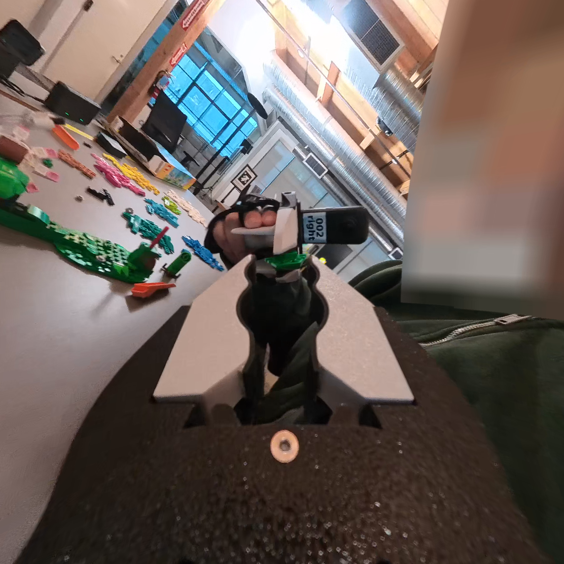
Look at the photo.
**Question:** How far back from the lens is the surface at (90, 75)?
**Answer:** 3.758 m.

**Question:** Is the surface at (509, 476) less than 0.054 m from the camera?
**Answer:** No.

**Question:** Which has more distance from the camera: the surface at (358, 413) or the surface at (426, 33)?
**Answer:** The surface at (426, 33).

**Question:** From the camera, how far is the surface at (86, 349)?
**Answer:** 0.171 m.

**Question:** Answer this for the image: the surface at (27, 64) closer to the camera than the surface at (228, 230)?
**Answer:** No.

